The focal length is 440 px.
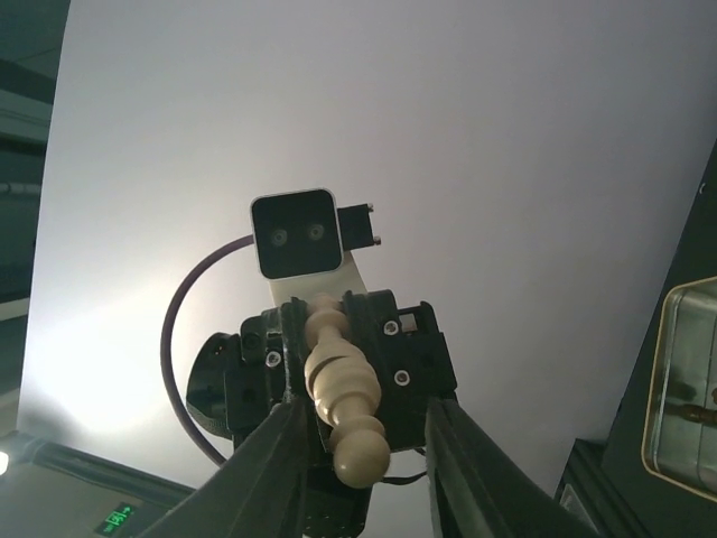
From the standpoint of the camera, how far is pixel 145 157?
711 mm

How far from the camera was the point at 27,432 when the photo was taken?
83.1cm

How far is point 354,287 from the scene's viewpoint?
21.8cm

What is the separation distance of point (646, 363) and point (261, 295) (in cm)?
55.4

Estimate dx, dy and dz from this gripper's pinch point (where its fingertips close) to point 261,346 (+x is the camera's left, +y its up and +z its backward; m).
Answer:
(0.044, -0.001, -0.100)

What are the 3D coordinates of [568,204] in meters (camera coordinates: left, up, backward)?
(-0.307, 0.094, -0.623)

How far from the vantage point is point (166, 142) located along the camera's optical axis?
70.2cm

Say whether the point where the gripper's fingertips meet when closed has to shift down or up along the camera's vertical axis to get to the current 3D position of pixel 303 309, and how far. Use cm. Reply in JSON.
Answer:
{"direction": "up", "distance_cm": 2.2}

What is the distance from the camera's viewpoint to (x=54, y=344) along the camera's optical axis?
792mm

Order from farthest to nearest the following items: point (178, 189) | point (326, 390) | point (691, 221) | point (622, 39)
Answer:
point (178, 189) → point (622, 39) → point (691, 221) → point (326, 390)

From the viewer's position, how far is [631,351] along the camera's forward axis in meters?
0.633

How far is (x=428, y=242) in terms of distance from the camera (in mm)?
658

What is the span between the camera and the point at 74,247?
0.757m

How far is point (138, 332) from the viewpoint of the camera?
0.754m

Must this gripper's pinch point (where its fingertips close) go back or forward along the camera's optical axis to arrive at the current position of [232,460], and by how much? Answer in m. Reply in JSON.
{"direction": "back", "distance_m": 0.030}

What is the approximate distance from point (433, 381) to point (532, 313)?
1.680 ft

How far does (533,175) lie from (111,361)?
2.508 ft

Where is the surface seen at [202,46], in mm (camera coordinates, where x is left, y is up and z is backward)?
(235, 347, -674)

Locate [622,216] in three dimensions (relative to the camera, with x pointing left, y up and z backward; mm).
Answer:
(-379, 75, -614)

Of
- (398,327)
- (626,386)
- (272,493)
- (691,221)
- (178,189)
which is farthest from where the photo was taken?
(178,189)

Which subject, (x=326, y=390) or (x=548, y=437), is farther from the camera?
(x=548, y=437)

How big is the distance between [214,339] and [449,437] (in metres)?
0.232

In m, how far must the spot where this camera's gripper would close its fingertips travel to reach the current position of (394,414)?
0.068

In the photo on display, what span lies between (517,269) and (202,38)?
1.951 ft

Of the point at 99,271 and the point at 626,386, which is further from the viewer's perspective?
the point at 99,271

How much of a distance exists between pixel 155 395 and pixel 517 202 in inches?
26.71

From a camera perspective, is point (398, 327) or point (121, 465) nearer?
point (398, 327)
